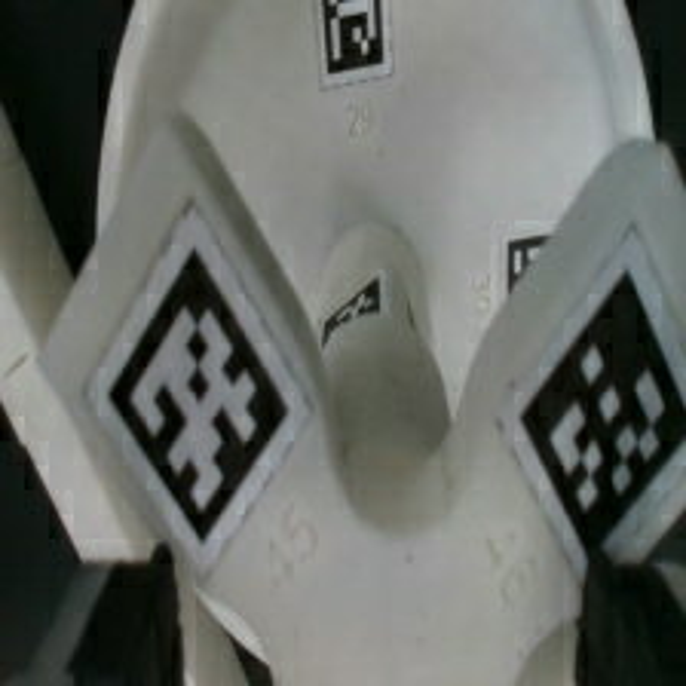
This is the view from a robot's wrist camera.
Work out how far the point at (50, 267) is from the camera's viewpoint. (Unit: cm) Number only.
19
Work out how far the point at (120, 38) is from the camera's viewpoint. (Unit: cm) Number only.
18
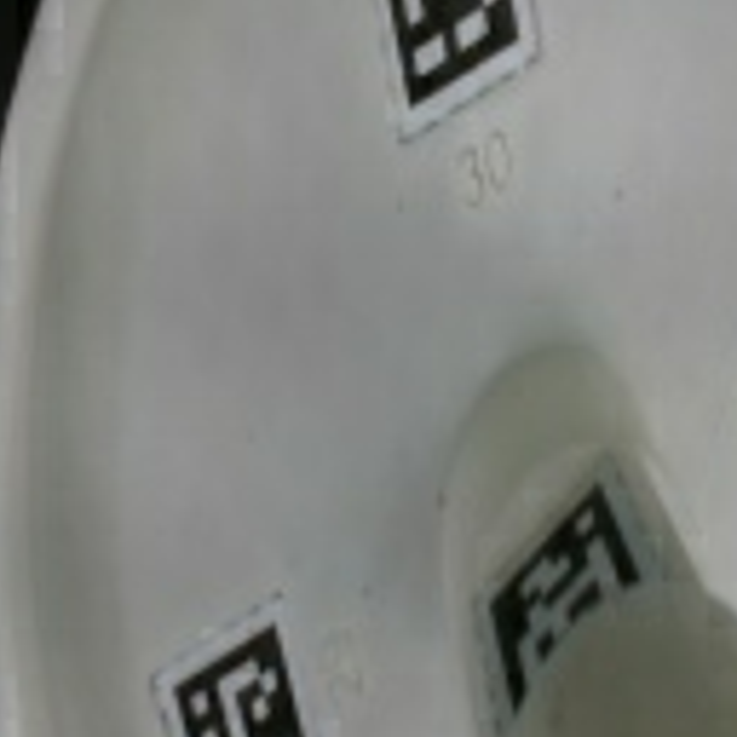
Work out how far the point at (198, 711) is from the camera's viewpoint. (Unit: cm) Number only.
18
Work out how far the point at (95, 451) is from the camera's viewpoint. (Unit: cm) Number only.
17
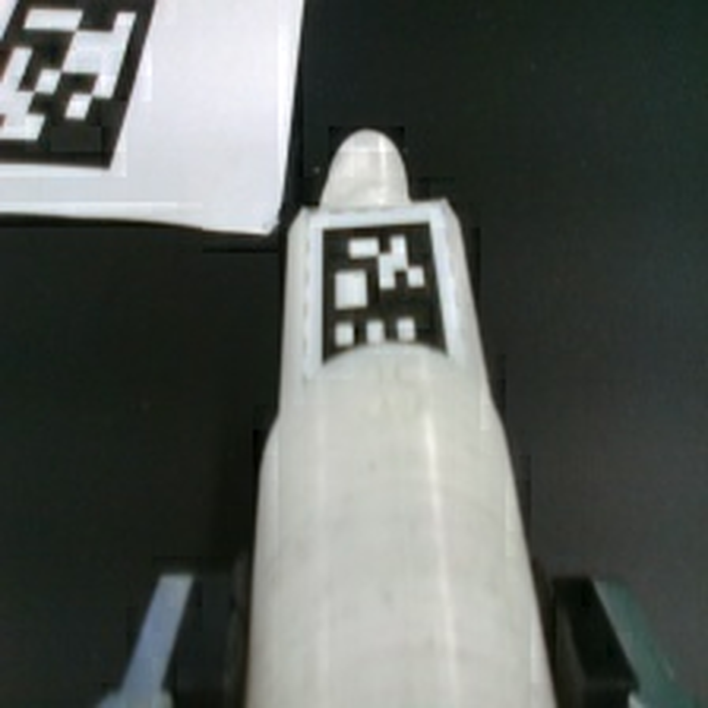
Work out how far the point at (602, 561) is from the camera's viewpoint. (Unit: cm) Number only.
10
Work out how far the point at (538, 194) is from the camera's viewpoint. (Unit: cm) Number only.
14
